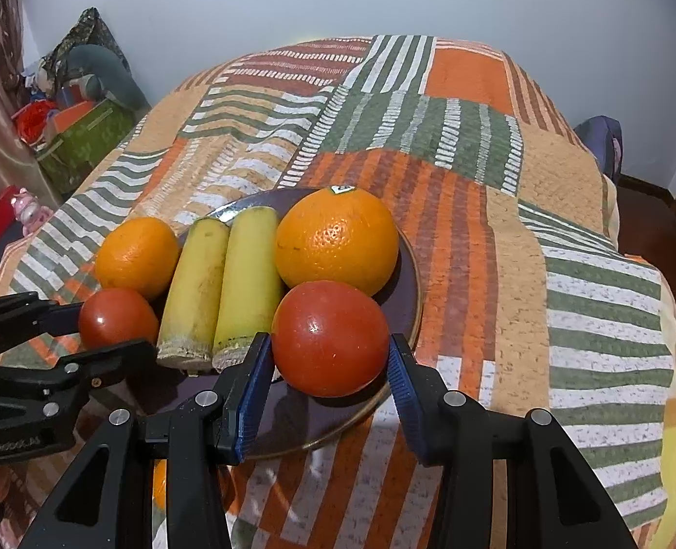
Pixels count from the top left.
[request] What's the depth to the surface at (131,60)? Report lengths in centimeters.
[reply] ~90.1 centimeters
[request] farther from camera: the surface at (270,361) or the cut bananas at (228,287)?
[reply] The cut bananas at (228,287)
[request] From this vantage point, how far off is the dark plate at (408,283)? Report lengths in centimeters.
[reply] ~15.6 centimeters
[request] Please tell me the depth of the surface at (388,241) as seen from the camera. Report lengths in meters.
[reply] ~0.141 meters
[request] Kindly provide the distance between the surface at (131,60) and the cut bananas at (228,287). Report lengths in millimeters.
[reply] ~1581 millimeters
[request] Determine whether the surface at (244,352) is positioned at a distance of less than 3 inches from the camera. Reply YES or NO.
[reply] NO
